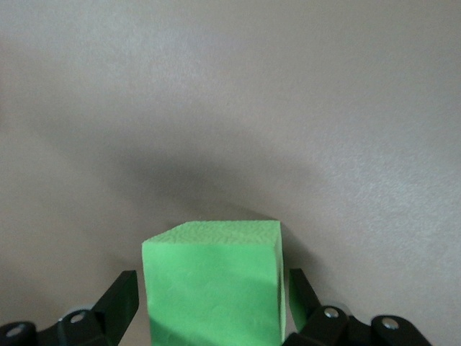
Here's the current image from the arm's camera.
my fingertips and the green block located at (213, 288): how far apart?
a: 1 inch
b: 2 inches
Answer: b
